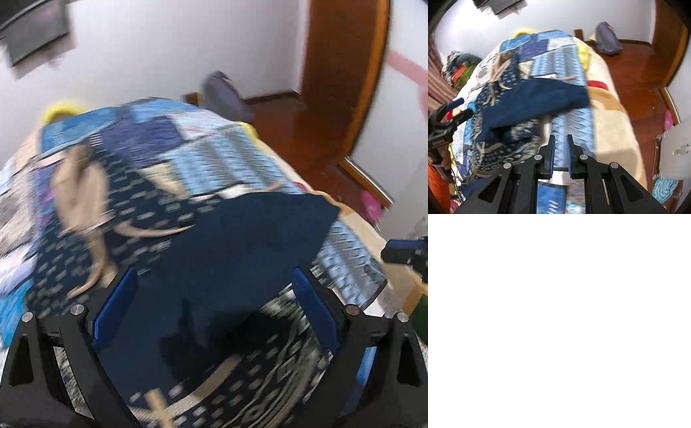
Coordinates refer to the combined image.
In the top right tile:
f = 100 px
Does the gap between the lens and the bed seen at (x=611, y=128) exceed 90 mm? Yes
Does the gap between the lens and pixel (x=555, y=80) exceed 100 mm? Yes
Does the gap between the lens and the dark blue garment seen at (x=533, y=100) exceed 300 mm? No
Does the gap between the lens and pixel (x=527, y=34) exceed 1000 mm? No
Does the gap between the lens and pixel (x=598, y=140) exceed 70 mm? Yes
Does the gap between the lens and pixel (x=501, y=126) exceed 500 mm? No
